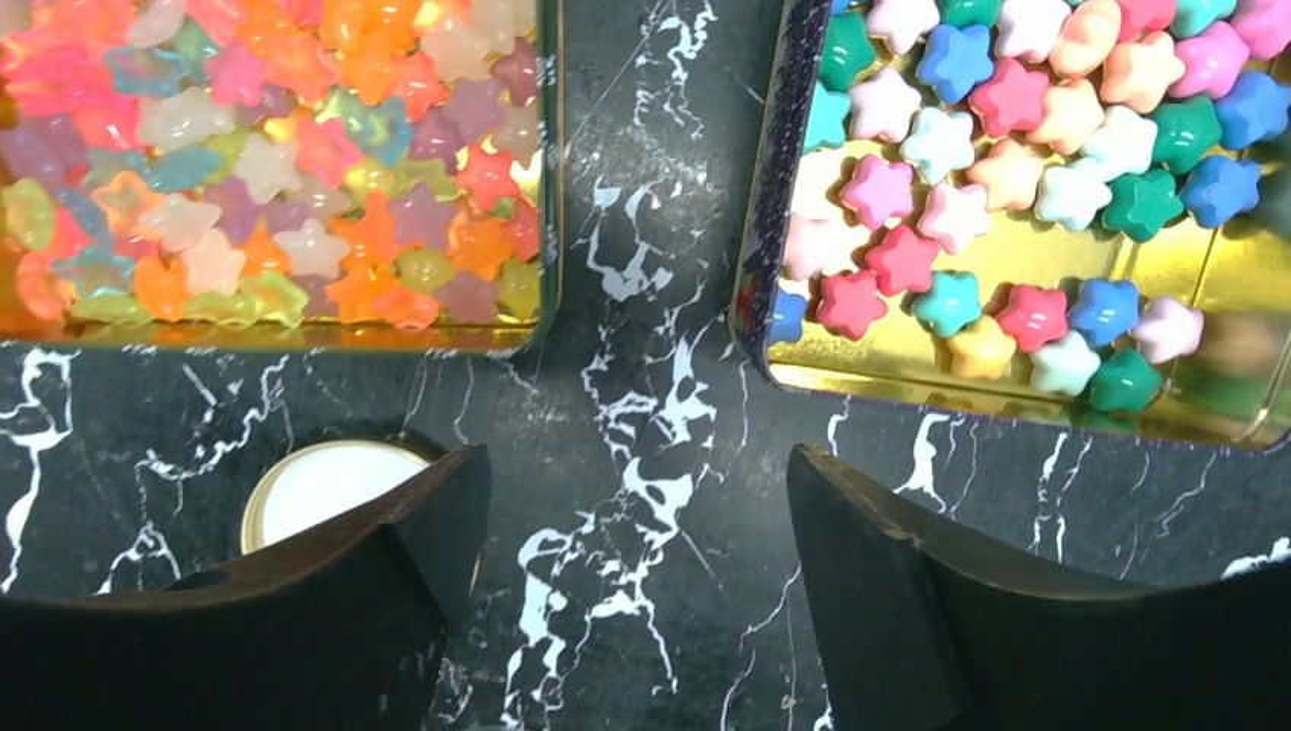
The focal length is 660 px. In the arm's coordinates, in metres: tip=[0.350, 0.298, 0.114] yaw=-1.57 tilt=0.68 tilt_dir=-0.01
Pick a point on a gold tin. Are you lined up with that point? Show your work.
Gold tin: at (1221, 404)
Where the gripper would land if lowered straight down: (634, 373)
Error right in the picture ≈ 0.202 m
Error up in the picture ≈ -0.007 m
Picture right, in the arm's axes = (cos(yaw), sin(yaw)) = (cos(-1.57), sin(-1.57)) = (0.001, -1.000)
Picture up, in the arm's axes = (-sin(yaw), cos(yaw)) = (1.000, 0.001)
Move = error right * picture right + error up * picture up = 0.202 * (0.001, -1.000) + (-0.007) * (1.000, 0.001) = (-0.007, -0.202) m
Goal = tip + move = (0.350, 0.298) + (-0.007, -0.202) = (0.343, 0.096) m
Distance to move = sqrt((-0.007)^2 + (-0.202)^2) = 0.202 m
Lined up (within 0.02 m)? 0.202 >= 0.02, so no
